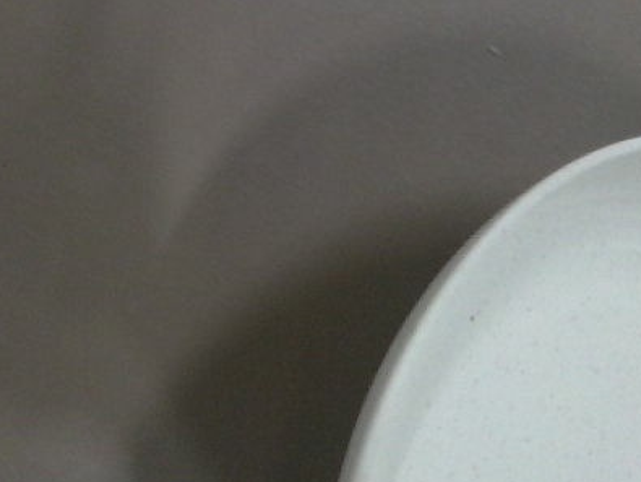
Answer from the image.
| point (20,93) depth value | 15.7cm |
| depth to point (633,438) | 21.3cm |
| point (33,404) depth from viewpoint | 16.5cm |
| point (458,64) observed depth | 20.3cm |
